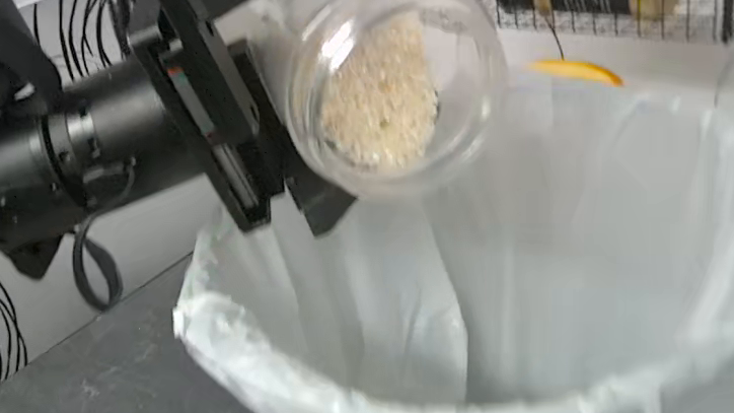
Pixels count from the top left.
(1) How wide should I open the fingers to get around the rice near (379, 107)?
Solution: 4.4 cm
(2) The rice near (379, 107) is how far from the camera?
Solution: 24.9 cm
